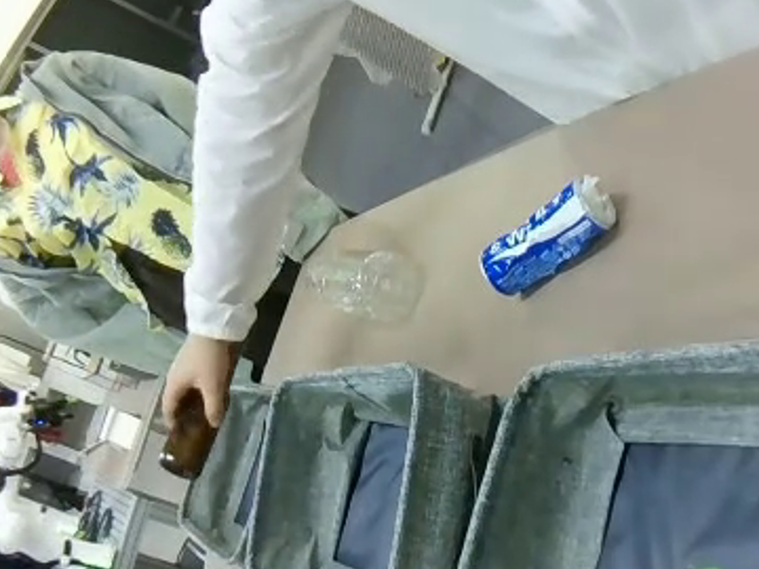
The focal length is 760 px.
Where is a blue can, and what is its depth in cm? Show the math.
Location: (576, 218)
Endpoints: (531, 215), (568, 263)
Span in the image = √((568 − 531)² + (263 − 215)²) = 61 px
Real span ≈ 5.3 cm
Depth = focal length × real span / span in the image = 760 × 5.3 / 61 = 66.0 cm
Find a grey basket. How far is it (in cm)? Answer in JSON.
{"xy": [323, 414], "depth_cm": 82.8}
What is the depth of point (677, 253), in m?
0.56
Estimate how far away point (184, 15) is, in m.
5.46
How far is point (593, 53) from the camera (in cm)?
62.8
